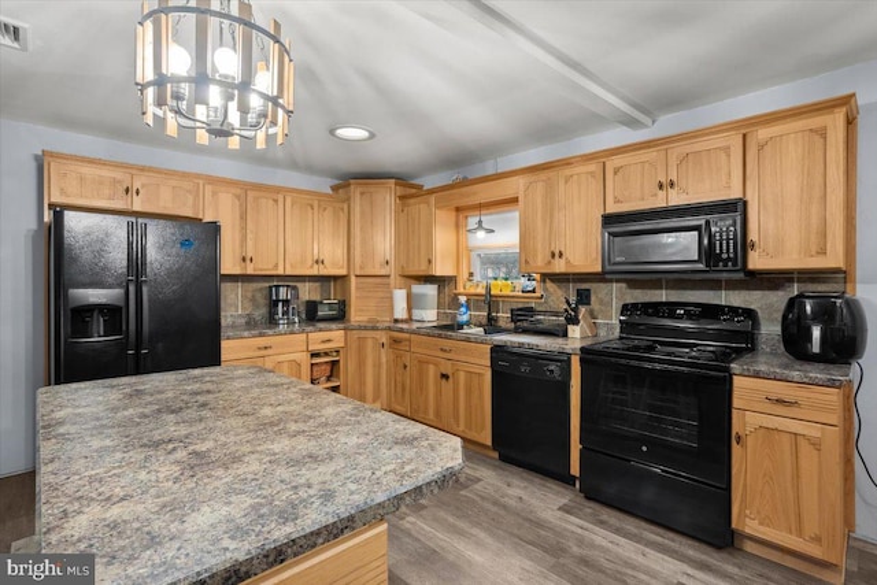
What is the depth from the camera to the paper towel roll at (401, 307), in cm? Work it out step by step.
Edges: (399, 288), (400, 321)
True size across the view ≈ 32.4 cm
Size in the image = √((400 - 399)² + (321 - 288)²) = 33 px
Focal length ≈ 450 px
Distance from the camera = focal length · true size / size in the image = 450 · 32.4 / 33 = 441.8 cm
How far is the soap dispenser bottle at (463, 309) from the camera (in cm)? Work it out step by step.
Edges: (463, 295), (463, 327)
True size across the view ≈ 28.6 cm
Size in the image = 327 - 295 = 32 px
Distance from the camera = focal length · true size / size in the image = 450 · 28.6 / 32 = 402.2 cm
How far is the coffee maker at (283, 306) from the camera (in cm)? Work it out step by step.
Edges: (283, 284), (283, 324)
True size across the view ≈ 38.1 cm
Size in the image = 324 - 284 = 40 px
Distance from the camera = focal length · true size / size in the image = 450 · 38.1 / 40 = 428.6 cm
